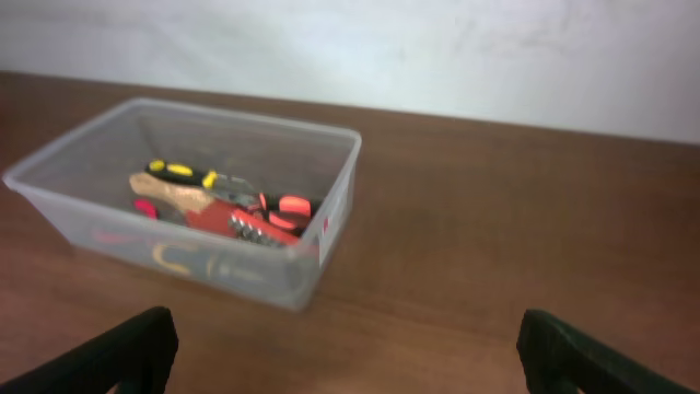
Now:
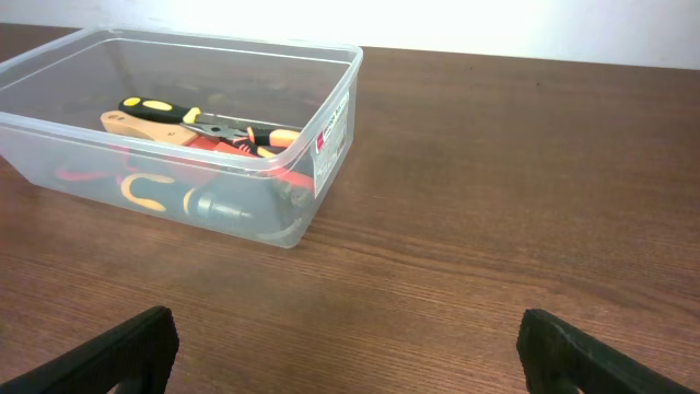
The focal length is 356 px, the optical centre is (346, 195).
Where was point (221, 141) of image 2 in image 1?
[237, 208]
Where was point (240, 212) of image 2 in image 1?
[254, 278]
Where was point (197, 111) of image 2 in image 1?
[214, 174]
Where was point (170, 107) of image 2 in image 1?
[190, 172]
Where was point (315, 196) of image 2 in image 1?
[319, 265]
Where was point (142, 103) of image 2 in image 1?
[166, 167]
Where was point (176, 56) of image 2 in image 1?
[198, 128]
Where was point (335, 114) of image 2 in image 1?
[337, 199]
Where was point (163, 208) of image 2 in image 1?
[188, 272]
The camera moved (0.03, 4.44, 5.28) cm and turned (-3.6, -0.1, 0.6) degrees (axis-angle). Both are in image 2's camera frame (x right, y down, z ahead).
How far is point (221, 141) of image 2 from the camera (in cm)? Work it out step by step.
Match in image 1: (237, 208)
Lens distortion: small
Corrected for the turn = (237, 208) rotated by (3.6, 0.1, -0.6) degrees = (238, 187)
Disparity in y = 187 - 141 = 46 px
Pixels from centre = 187 - 195 = -8 px
Depth = (focal length × move down - pixels from centre × move ahead) / disparity = (356 × 4.44 - (-8) × 5.28) / 46 = (1580.64 - (-42.24)) / 46 = 1622.88 / 46 = 35.3 cm
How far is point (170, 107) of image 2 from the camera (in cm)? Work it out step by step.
Match in image 1: (190, 172)
Lens distortion: small
Corrected for the turn = (190, 172) rotated by (3.6, 0.1, -0.6) degrees = (189, 151)
Disparity in y = 151 - 107 = 44 px
Pixels from centre = 151 - 195 = -44 px
Depth = (focal length × move down - pixels from centre × move ahead) / disparity = (356 × 4.44 - (-44) × 5.28) / 44 = (1580.64 - (-232.32)) / 44 = 1812.96 / 44 = 41.2 cm
